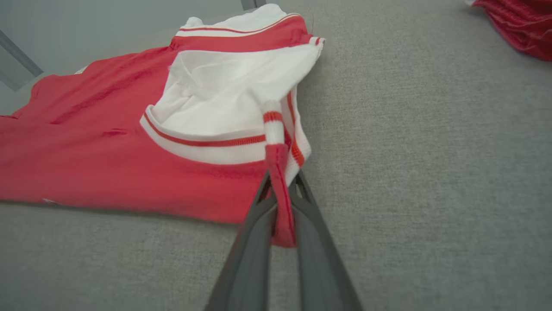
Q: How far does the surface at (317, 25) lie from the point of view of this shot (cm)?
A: 24.4 centimetres
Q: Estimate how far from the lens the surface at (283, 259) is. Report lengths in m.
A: 0.113 metres
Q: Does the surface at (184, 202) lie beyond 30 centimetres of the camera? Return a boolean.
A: false
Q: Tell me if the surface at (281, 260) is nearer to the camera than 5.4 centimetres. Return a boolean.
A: false
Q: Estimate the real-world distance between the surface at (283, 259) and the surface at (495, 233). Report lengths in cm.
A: 10.6 centimetres
